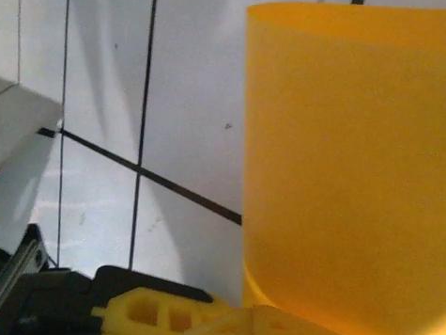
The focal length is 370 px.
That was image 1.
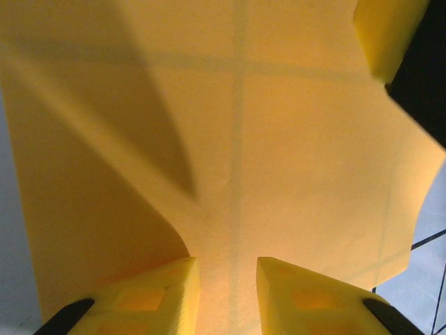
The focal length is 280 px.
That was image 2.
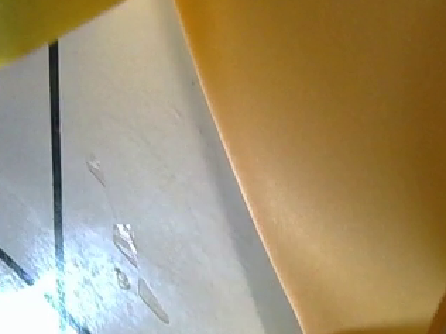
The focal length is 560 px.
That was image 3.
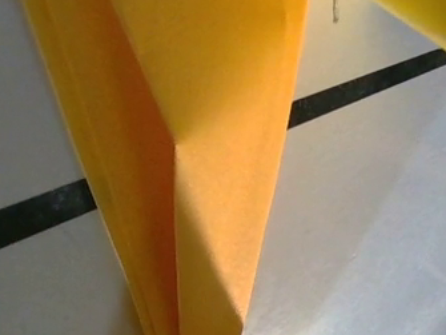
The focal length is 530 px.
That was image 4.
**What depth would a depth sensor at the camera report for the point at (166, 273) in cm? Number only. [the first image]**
16.9

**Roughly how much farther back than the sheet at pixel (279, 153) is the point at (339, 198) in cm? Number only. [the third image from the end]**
2.5

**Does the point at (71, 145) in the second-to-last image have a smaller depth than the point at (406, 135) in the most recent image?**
No.

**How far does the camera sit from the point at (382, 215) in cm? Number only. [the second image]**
15.0

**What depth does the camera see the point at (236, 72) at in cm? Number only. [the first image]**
13.2

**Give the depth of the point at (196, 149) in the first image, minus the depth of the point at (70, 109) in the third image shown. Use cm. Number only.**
2.3

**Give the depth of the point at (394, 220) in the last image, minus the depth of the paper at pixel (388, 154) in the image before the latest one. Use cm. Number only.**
4.3

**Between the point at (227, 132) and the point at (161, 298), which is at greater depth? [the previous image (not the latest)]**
point at (161, 298)

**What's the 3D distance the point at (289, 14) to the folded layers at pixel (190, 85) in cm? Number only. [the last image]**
1.7

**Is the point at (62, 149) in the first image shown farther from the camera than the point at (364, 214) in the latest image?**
Yes.

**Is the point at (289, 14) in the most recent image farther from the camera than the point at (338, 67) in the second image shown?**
No.

